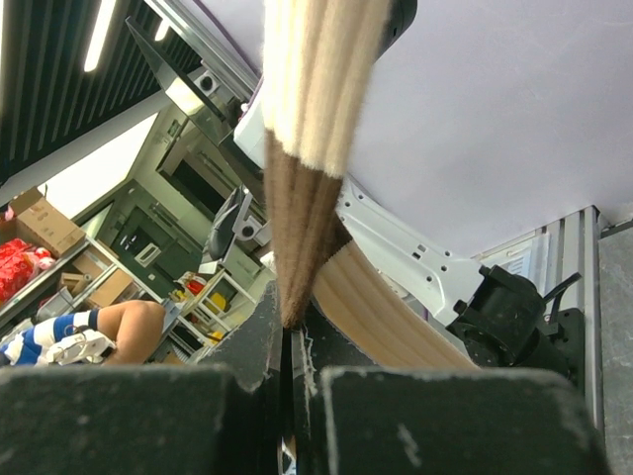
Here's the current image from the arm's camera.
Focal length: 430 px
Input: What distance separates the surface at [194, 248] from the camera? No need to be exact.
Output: around 181 in
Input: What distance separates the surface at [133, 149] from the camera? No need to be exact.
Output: around 177 in
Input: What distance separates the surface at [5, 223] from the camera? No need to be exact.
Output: around 129 in
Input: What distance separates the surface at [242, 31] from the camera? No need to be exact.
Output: around 28 in
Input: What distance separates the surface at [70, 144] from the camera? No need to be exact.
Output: around 150 in
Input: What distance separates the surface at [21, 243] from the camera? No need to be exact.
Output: around 124 in
